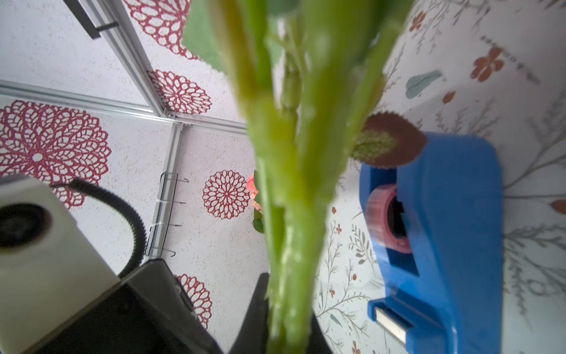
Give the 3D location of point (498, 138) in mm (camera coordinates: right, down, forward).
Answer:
(121, -18, 110)

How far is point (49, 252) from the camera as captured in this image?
0.097 m

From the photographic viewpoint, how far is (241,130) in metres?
0.771

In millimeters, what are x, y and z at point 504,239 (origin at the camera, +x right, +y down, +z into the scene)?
(117, 32, 103)

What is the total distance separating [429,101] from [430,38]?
0.048m

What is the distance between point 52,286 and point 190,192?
629 millimetres

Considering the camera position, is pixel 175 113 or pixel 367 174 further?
pixel 175 113

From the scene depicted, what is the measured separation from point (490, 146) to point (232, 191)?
2.304 feet

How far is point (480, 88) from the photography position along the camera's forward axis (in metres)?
0.120

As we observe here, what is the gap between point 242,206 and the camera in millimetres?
737

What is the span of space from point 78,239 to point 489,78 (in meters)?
0.249

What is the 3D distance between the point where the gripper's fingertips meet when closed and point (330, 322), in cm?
21.6

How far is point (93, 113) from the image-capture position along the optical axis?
0.672 meters

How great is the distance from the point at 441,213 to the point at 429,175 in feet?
0.059

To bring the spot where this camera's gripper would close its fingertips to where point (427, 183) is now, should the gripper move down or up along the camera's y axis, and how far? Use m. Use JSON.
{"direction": "up", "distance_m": 0.046}

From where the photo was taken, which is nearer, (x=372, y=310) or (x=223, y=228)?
(x=372, y=310)

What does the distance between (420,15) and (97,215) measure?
86.2cm

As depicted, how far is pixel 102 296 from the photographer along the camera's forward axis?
0.395 ft

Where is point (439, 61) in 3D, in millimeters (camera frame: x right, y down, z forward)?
(119, -78, 147)

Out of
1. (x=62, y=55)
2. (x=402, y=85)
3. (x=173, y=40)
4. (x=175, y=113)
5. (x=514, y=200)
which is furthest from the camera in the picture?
(x=175, y=113)

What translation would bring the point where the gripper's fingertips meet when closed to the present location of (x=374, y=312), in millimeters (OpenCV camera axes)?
(59, 32, 30)

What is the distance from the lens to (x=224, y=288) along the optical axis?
66.5 centimetres

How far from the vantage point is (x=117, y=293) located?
11.7 centimetres

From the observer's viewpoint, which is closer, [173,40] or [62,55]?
[173,40]

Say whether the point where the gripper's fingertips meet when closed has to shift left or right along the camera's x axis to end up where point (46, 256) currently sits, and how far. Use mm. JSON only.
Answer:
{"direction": "left", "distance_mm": 116}

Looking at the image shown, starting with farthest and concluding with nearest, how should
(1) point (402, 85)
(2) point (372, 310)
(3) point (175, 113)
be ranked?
1. (3) point (175, 113)
2. (1) point (402, 85)
3. (2) point (372, 310)

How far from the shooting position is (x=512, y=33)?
0.108 metres
